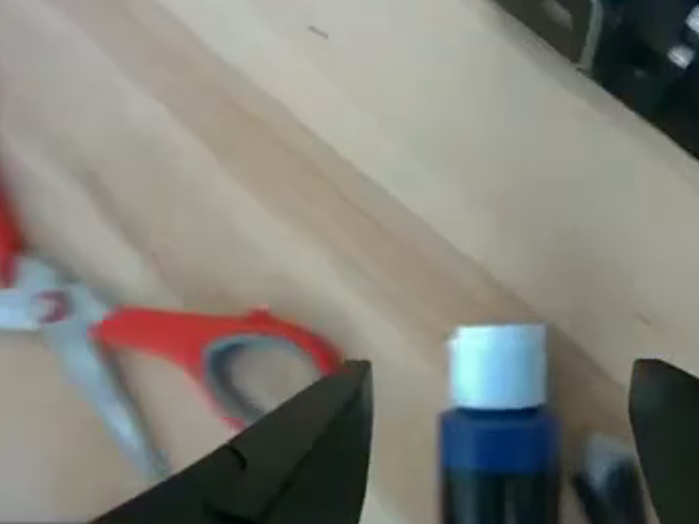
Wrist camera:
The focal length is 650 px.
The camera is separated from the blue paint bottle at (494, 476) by 16 centimetres.
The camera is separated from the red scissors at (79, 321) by 24 centimetres.
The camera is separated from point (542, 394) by 17 centimetres.
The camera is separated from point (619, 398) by 18 centimetres.
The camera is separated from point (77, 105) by 25 centimetres.
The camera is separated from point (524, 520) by 16 centimetres.
